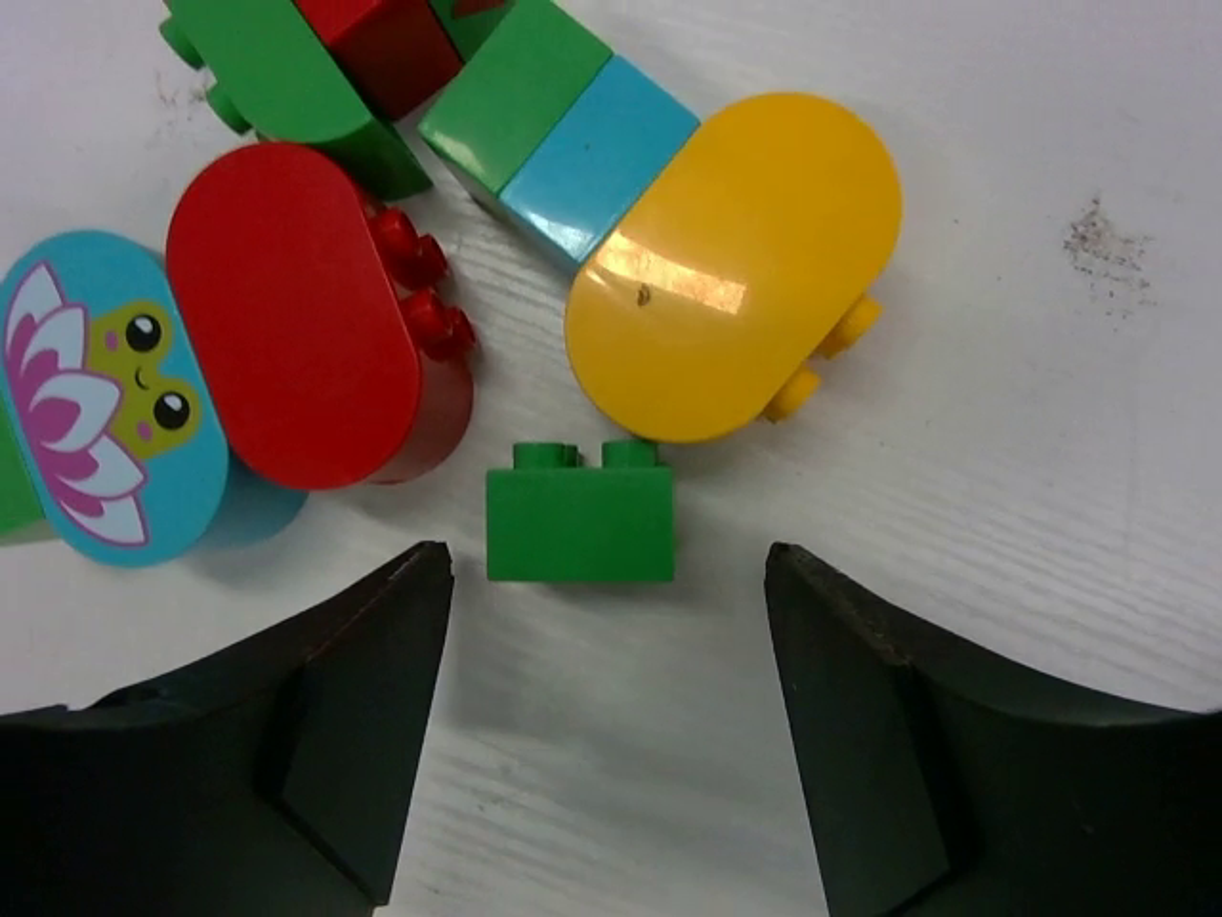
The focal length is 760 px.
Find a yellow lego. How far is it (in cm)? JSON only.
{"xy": [736, 276], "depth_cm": 12.1}
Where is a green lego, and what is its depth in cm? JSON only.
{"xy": [566, 524], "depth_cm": 12.5}
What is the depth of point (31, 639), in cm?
16.9
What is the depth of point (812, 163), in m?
0.120
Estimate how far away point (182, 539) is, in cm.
13.1
